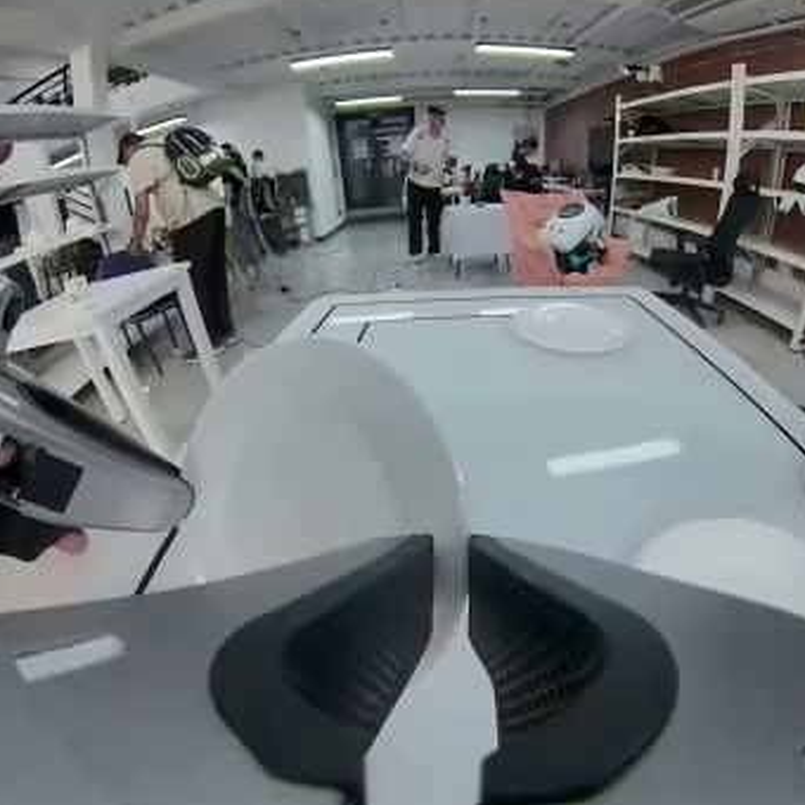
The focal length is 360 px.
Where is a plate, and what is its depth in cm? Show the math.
Pixel: (559, 325)
Edges: (512, 320), (627, 333)
Apparent size = √((627 - 512)² + (333 - 320)²) = 116 px
Physical size ≈ 15.3 cm
Distance = focal length · physical size / apparent size = 360 · 15.3 / 116 = 47.5 cm
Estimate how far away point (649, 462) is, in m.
0.251
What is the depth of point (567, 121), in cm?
567.7
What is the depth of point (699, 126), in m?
2.994
